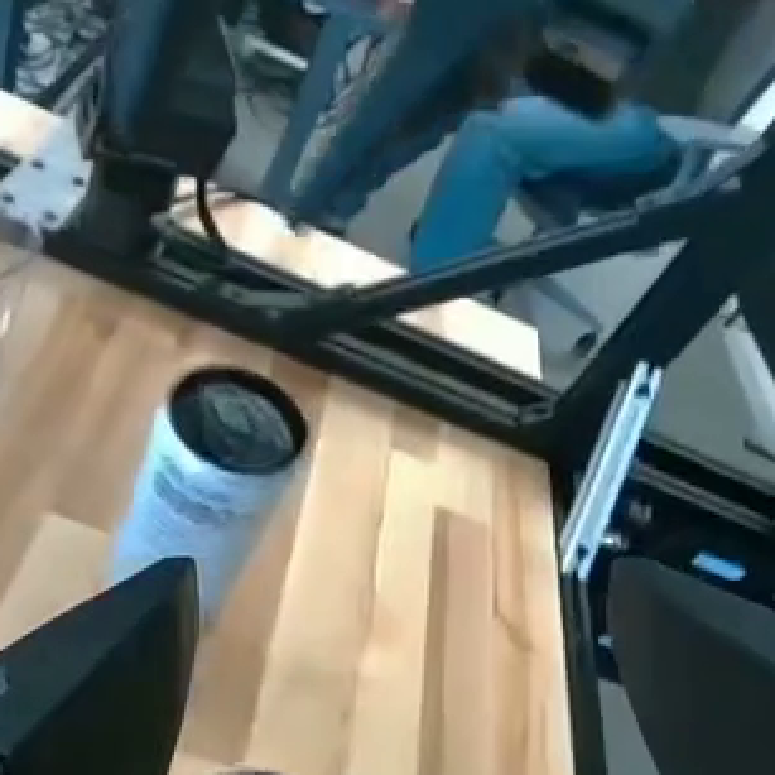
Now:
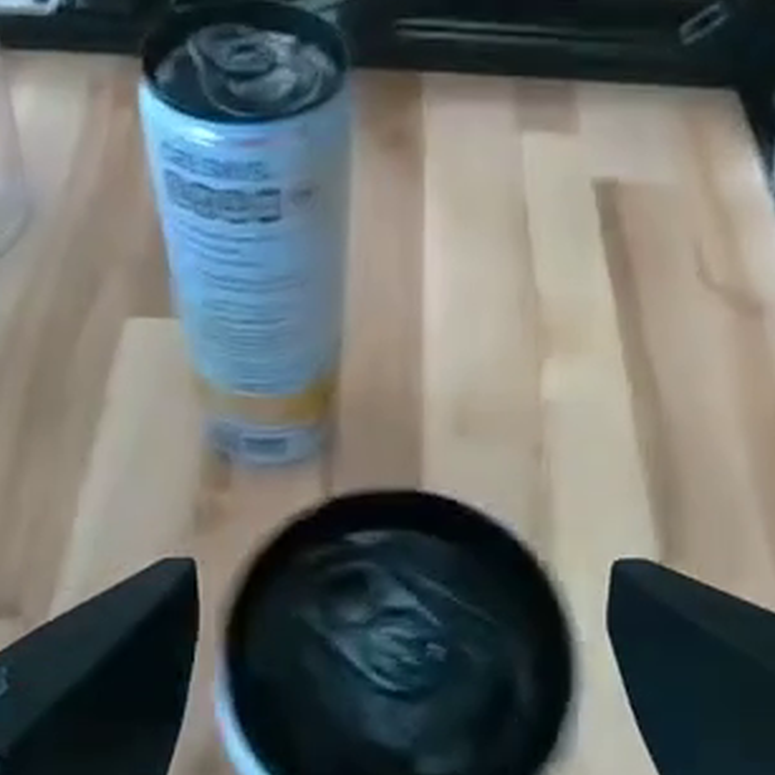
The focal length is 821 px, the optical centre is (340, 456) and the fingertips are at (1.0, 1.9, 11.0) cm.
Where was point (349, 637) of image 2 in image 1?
out of view
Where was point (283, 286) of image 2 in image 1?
[208, 564]
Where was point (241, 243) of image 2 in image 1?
[190, 532]
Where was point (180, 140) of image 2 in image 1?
[176, 458]
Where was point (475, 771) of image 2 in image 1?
out of view
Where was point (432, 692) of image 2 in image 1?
out of view
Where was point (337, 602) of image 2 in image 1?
out of view
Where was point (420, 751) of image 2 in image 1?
out of view
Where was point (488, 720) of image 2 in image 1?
out of view
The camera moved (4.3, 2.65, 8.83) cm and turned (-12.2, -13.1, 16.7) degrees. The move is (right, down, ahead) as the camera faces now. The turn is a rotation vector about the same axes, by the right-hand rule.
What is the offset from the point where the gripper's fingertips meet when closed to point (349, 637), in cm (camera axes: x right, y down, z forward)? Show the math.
In image 1: out of view, so can't triangulate
Estimated depth ≈ 12.6 cm
Right of the camera = (x − centre x) × depth / focal length = (349 − 340) × 12.6 / 821 = 0.1 cm
Down from the camera = (y − centre y) × depth / focal length = (637 − 456) × 12.6 / 821 = 2.8 cm
From the fingertips = (right, down, depth) − fingertips = (0.1, 2.8, 12.6) − (1.0, 1.9, 11.0) = (-0.9, 0.9, 1.6) cm
Between the fingers? maybe
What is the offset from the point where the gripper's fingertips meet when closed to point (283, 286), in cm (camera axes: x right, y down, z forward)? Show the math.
In image 1: (208, 564)
Lens distortion: small
Corrected for the turn = (208, 564) rotated by (12.2, 13.1, -16.7) degrees = (406, 396)
Parallax in x = 406 − 283 = 123 px
Pixels from centre = 406 − 340 = 66 px
Depth = (focal length × move right − pixels from centre × move ahead) / parallax = (821 × 4.3 − 66 × 8.83) / 123 = (3530.3 − 582.78) / 123 = 2947.52 / 123 = 24.0 cm
Right of the camera = (x − centre x) × depth / focal length = (283 − 340) × 24.0 / 821 = -1.7 cm
Down from the camera = (y − centre y) × depth / focal length = (286 − 456) × 24.0 / 821 = -5.0 cm
From the fingertips = (right, down, depth) − fingertips = (-1.7, -5.0, 24.0) − (1.0, 1.9, 11.0) = (-2.7, -6.9, 13.0) cm
Between the fingers? no
